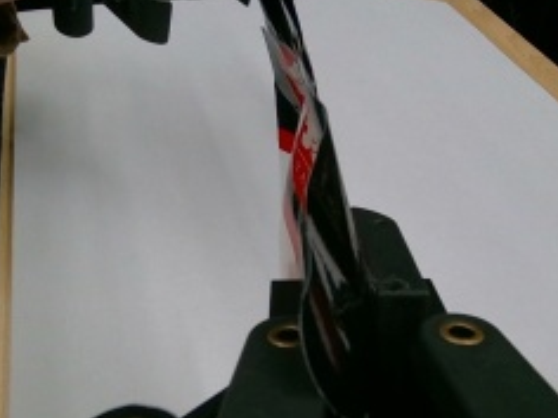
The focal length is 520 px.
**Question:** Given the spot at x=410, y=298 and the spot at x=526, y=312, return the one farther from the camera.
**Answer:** the spot at x=526, y=312

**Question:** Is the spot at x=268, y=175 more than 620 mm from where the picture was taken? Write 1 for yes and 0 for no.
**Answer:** 0

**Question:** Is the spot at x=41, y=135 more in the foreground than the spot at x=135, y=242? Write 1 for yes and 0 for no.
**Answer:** 0

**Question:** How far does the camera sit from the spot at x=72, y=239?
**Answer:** about 366 mm

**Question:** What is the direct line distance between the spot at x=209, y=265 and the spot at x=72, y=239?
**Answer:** about 100 mm

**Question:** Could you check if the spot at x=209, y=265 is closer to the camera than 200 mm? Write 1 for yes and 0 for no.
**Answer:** 0

